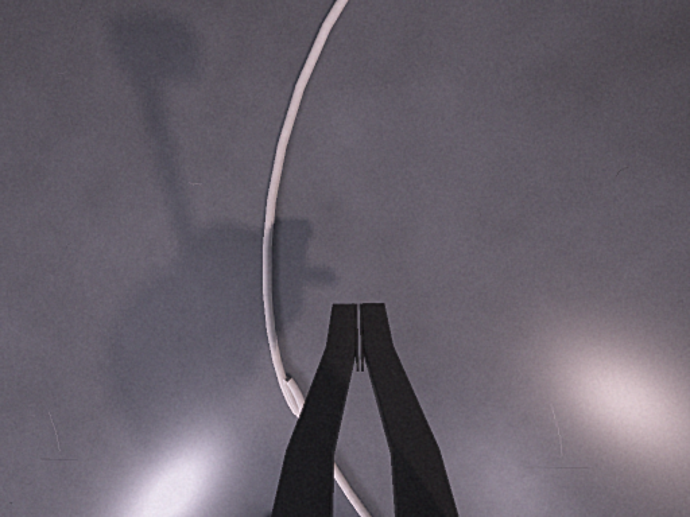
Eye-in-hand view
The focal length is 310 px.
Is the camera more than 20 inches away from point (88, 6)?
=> no
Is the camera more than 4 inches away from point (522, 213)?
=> yes
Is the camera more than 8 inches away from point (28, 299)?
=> yes
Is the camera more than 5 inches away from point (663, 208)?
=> yes
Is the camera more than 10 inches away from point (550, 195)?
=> no
